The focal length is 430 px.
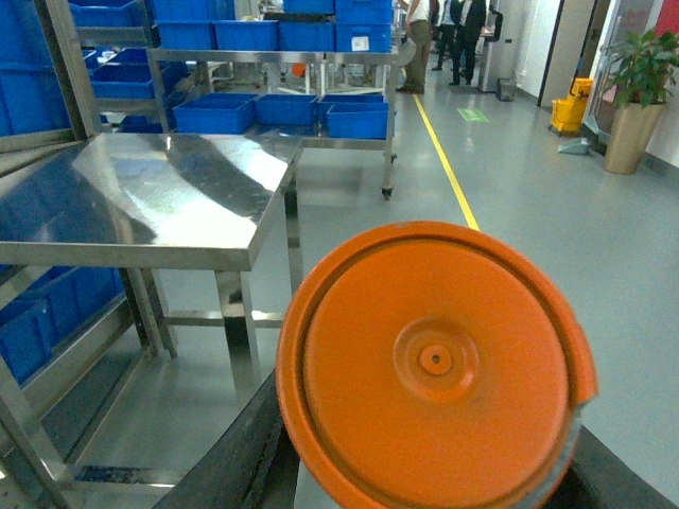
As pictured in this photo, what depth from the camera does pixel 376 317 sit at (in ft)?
0.220

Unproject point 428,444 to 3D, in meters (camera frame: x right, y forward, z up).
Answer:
(0.012, 0.064, -0.027)

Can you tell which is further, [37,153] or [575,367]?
[37,153]

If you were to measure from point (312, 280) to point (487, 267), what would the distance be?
0.090ft

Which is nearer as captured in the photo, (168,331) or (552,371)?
(552,371)

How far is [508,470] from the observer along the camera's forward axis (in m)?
0.062

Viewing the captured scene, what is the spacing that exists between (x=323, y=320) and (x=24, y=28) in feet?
4.133

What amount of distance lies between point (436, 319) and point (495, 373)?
0.012 m

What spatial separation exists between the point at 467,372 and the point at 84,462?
1388mm

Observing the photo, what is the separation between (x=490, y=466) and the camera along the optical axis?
6.2 centimetres

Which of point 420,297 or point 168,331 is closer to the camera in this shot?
point 420,297

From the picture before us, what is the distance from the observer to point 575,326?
65 mm

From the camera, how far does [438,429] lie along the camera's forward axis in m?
0.065

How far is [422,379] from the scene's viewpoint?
0.219 feet

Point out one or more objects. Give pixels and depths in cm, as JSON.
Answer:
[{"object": "round orange cap", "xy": [430, 367], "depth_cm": 6.7}]

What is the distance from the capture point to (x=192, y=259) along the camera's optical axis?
0.601 m

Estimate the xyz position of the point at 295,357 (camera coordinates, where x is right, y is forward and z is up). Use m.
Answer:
(-0.008, 0.067, -0.015)

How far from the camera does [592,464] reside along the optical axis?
6.5 cm
